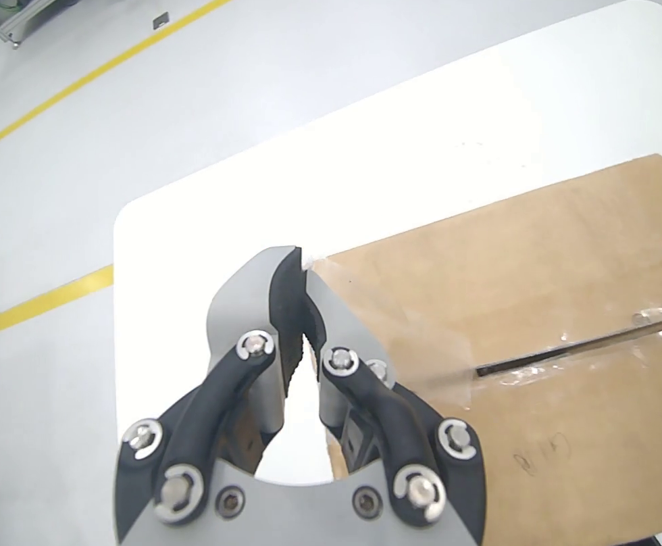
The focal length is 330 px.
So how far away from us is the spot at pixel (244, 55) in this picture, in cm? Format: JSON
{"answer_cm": 153.9}
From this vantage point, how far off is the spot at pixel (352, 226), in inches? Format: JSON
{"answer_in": 18.5}
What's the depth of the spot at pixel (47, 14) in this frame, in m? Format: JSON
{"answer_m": 2.222}
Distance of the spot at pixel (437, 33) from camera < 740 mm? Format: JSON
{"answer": false}
